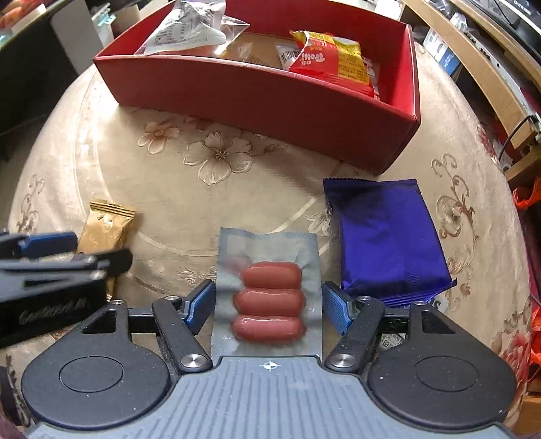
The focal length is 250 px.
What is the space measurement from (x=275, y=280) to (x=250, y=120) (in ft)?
0.399

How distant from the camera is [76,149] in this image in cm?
19.4

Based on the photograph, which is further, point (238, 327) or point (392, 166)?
point (392, 166)

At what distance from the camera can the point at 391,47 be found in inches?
8.00

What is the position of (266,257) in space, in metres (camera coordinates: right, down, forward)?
(-0.002, 0.016, 0.136)

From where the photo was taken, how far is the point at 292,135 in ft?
0.587

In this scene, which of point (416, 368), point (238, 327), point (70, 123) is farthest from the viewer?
point (70, 123)

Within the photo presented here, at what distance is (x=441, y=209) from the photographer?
0.572 ft

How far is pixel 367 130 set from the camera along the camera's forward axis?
14.4 cm

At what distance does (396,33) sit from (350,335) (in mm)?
294

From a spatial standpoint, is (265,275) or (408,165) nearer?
(265,275)

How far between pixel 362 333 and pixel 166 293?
131mm

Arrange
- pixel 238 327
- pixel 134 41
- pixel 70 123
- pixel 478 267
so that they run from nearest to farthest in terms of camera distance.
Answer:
pixel 238 327
pixel 478 267
pixel 134 41
pixel 70 123

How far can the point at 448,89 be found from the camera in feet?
0.746

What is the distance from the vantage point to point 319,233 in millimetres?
169

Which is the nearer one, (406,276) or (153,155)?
(406,276)

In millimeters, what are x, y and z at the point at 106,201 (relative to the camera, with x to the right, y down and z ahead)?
(-125, -21, 163)

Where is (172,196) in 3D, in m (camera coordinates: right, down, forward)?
(-0.072, -0.024, 0.176)

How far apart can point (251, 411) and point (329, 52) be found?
0.232 meters

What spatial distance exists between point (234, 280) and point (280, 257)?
27mm

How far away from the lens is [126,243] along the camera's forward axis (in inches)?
6.49

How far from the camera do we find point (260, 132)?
0.189 meters

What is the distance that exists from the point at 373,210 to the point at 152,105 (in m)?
0.210
